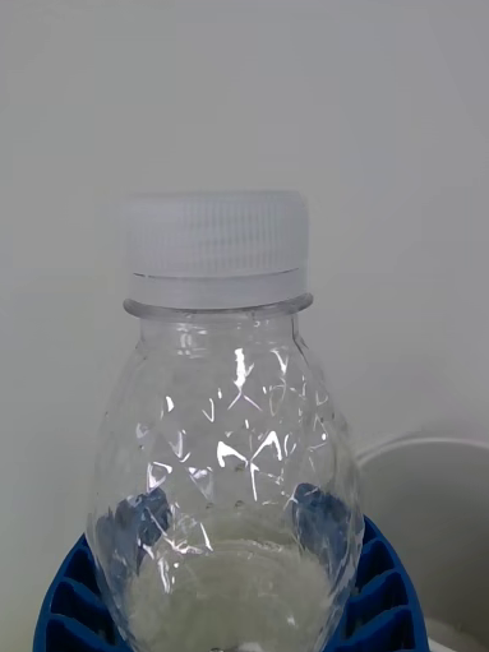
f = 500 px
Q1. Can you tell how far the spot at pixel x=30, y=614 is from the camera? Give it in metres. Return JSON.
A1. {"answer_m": 0.326}

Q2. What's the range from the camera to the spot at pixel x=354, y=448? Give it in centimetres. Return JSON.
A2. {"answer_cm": 42.9}

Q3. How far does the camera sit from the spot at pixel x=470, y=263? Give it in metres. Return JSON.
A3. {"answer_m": 0.412}

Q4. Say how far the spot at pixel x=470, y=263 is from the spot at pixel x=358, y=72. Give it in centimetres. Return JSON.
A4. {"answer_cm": 18.2}

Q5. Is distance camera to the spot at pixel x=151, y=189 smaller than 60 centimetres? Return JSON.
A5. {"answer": true}

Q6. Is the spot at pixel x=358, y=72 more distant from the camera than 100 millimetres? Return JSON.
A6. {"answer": true}

